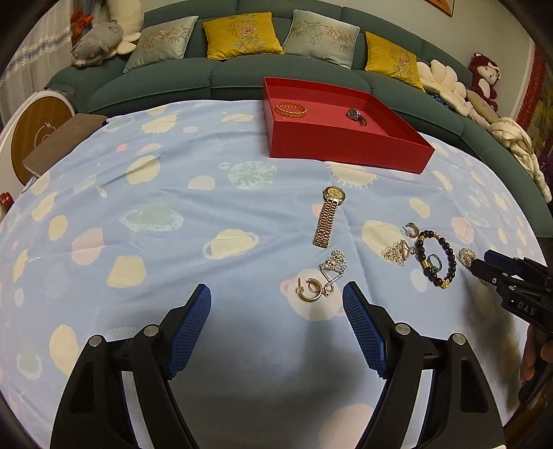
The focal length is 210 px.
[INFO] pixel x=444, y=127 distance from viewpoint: 32 in
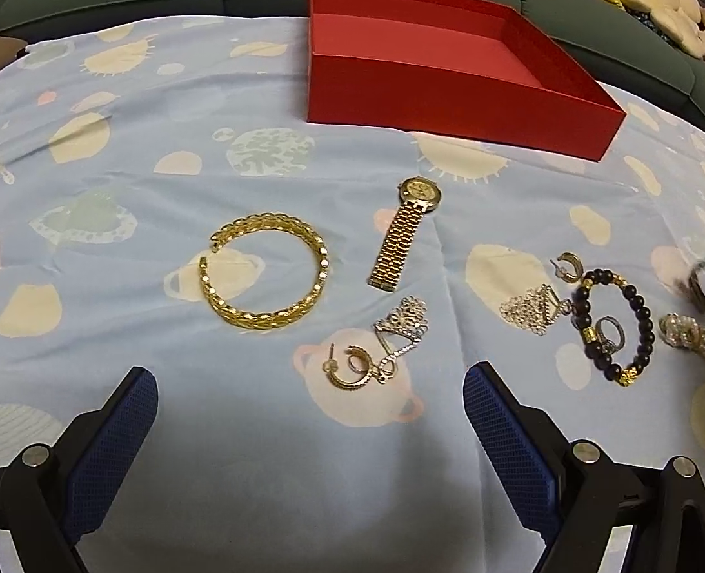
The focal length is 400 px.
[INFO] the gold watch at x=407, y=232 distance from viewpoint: 8 in
